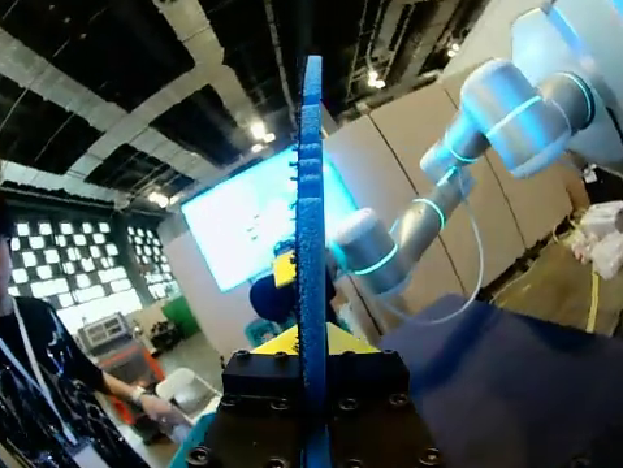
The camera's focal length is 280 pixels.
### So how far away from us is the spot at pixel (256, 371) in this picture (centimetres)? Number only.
7.8

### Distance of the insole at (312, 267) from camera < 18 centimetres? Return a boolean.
True

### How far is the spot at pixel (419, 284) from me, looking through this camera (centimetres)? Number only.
213.6

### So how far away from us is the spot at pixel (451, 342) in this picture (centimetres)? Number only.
68.3

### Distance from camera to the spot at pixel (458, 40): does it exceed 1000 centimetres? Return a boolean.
False

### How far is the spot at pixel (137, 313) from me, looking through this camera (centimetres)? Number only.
602.0

